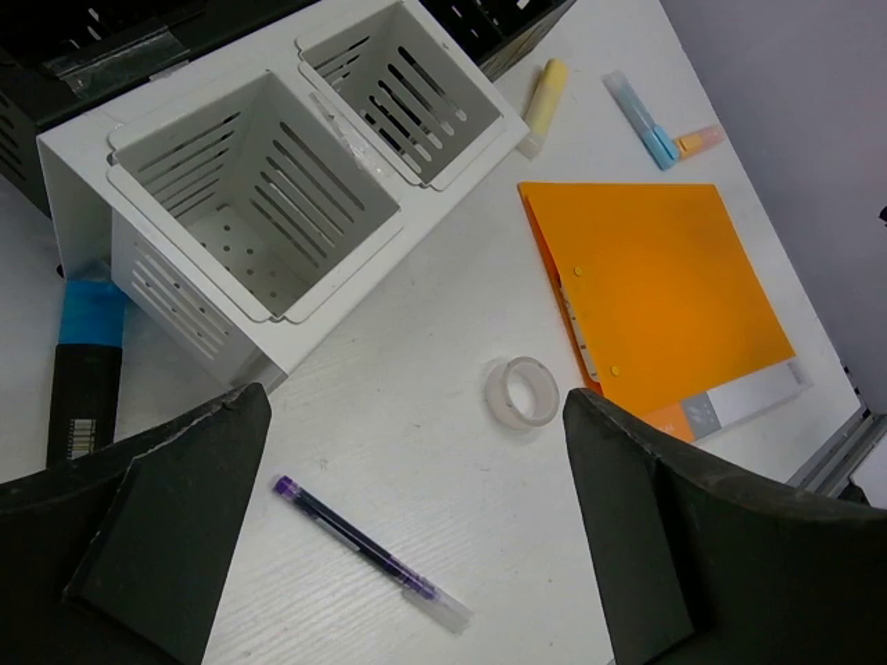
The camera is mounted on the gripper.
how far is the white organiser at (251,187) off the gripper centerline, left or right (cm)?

Left: 8.8 centimetres.

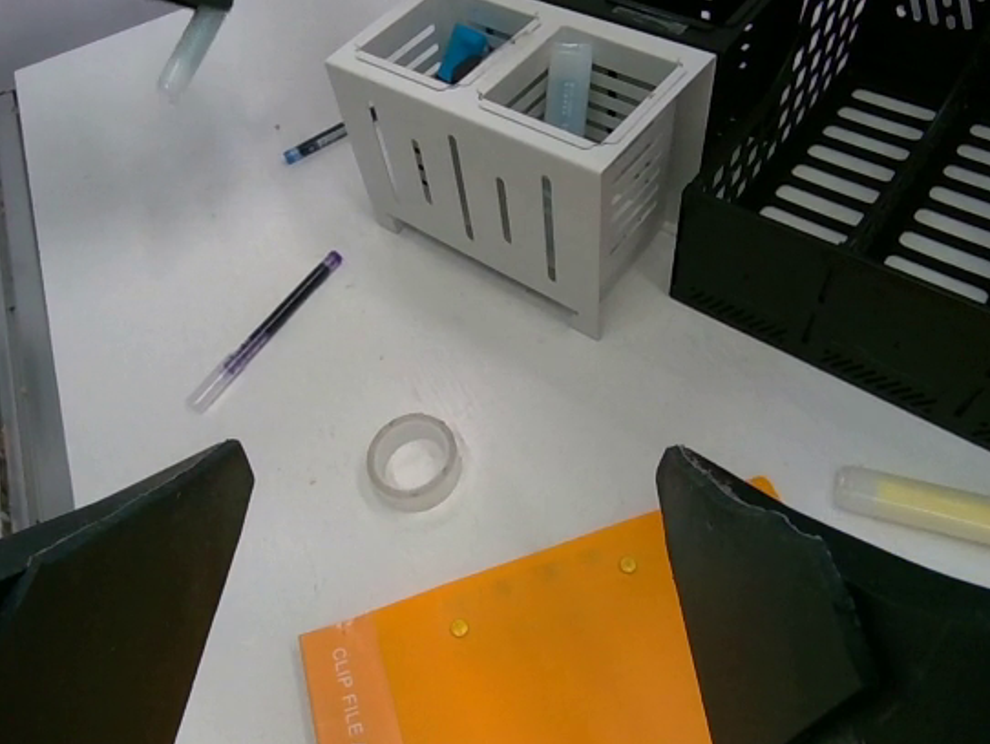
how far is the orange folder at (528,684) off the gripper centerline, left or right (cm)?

Right: 2.7 centimetres.

